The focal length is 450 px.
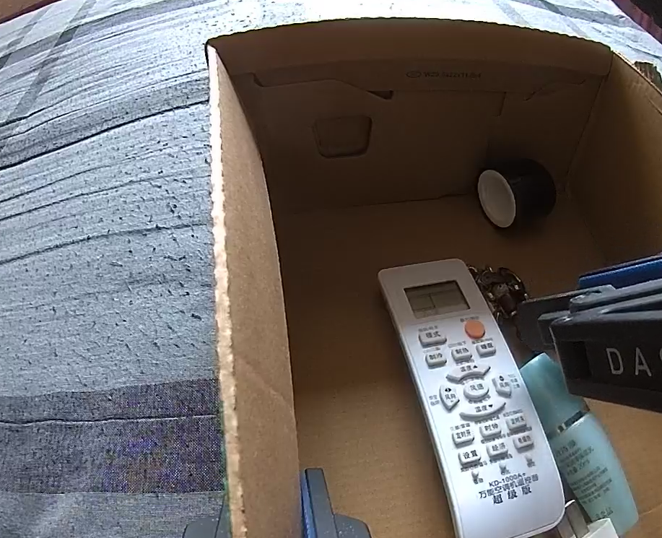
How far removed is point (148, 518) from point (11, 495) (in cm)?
7.9

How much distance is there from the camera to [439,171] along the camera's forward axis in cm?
25.4

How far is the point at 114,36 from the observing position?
479 mm

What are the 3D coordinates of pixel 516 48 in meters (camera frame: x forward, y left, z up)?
(0.196, -0.097, 0.117)

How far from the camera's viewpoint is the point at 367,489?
0.16 metres

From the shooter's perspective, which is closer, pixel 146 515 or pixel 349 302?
pixel 146 515

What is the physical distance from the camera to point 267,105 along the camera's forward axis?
0.665ft

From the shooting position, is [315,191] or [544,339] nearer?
[544,339]

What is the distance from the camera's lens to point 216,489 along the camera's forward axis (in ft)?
0.54

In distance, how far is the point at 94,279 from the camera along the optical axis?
0.24 m

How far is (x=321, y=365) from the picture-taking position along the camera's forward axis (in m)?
0.20

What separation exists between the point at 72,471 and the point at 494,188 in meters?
0.27

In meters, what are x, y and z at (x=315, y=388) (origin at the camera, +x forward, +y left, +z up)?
(0.192, 0.006, -0.053)

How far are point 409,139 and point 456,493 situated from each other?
177 millimetres

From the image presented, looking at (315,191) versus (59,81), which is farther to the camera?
(59,81)

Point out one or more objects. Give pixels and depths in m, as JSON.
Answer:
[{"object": "teal bottle", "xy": [593, 455], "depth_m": 0.148}, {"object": "white remote", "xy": [473, 404], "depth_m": 0.164}, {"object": "cardboard box", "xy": [250, 318], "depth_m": 0.099}, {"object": "black cup", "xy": [520, 191], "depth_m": 0.229}]

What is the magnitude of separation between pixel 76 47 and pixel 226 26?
0.699 ft

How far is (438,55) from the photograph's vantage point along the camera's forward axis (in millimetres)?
197
